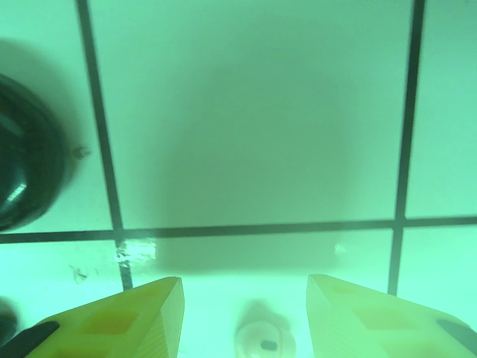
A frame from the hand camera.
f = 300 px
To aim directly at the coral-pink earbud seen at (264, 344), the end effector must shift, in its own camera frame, down.
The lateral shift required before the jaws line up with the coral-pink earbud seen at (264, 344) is 0.8 centimeters to the right.
